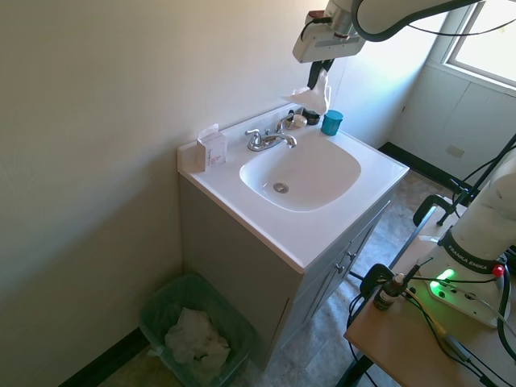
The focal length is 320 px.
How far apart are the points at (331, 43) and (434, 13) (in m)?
0.255
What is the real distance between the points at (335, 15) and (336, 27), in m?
0.024
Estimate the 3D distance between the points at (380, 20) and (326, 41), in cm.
18.6
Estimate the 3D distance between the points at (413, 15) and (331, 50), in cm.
24.1
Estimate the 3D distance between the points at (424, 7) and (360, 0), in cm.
10.4
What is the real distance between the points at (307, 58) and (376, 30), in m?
0.195
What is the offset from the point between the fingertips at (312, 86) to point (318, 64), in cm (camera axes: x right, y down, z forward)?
0.2, -2.9, -7.8
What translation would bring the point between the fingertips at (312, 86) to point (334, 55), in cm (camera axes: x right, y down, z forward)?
4.0, -4.6, -8.8
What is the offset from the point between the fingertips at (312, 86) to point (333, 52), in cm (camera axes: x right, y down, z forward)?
3.3, -4.9, -10.1
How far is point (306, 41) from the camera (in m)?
0.687
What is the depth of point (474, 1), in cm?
47.8
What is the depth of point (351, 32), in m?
0.689
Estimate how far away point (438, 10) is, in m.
0.505
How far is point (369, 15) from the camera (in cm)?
54.7
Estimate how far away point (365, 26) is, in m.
0.562
